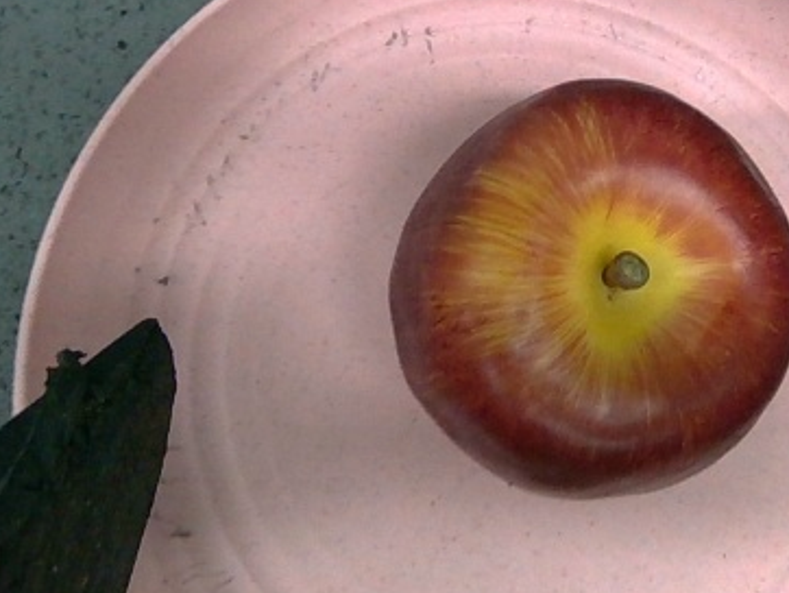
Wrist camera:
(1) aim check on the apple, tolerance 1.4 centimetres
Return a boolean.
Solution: False
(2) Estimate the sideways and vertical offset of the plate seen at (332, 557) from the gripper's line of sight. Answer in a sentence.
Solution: Move 3.6 centimetres left and 10.3 centimetres down to align with the plate.
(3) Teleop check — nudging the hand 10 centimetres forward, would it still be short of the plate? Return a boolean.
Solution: False
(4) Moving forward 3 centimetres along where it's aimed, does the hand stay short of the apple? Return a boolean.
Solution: True
